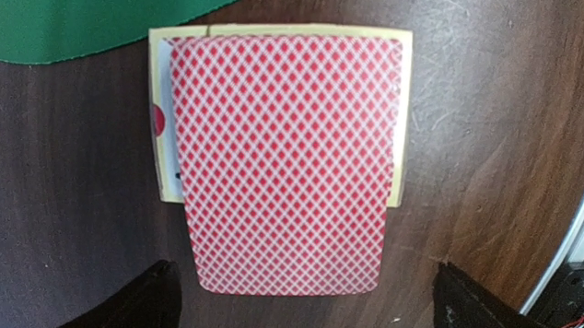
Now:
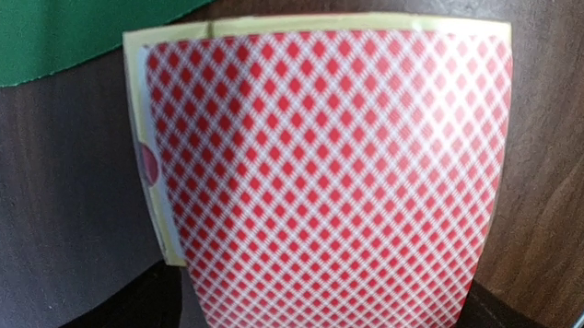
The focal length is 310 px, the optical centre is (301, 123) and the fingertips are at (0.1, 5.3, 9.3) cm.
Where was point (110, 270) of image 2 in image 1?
[107, 223]
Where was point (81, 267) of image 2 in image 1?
[82, 220]
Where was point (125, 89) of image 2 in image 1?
[147, 69]
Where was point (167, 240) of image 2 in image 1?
[165, 180]
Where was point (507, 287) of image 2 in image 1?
[443, 256]
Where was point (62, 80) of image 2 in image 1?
[90, 62]
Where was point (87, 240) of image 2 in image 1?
[91, 195]
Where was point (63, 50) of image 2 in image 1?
[94, 38]
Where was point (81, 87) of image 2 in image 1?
[105, 67]
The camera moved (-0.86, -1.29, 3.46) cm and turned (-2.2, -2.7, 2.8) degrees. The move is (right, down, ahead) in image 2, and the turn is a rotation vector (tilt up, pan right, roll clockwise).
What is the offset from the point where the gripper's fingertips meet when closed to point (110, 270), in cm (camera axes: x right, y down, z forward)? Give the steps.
Same point in image 1: (107, 223)
Lens distortion: too large to triangulate
Estimated depth ≈ 10.7 cm
Right of the camera ≈ -8.4 cm
Down from the camera ≈ 6.4 cm
Offset = (right, down, depth) − fingertips = (-8.4, 6.4, 10.7) − (0.1, 5.3, 9.3) = (-8.5, 1.1, 1.4) cm
Would closing now pinch that exact spot? no
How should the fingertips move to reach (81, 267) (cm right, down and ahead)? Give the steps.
Same point in image 1: (82, 220)
Lens distortion: too large to triangulate
Estimated depth ≈ 10.9 cm
Right of the camera ≈ -10.3 cm
Down from the camera ≈ 6.7 cm
Offset = (right, down, depth) − fingertips = (-10.3, 6.7, 10.9) − (0.1, 5.3, 9.3) = (-10.4, 1.4, 1.6) cm
Would closing now pinch that exact spot? no
